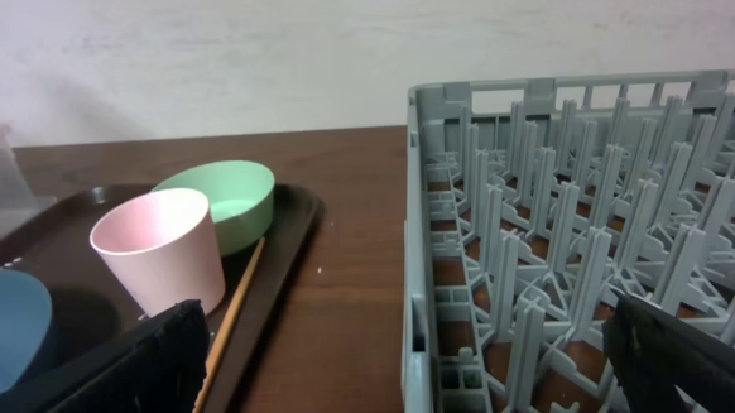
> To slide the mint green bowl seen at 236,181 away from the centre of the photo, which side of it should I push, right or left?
Right
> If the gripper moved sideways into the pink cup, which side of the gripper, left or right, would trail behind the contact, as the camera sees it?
Right
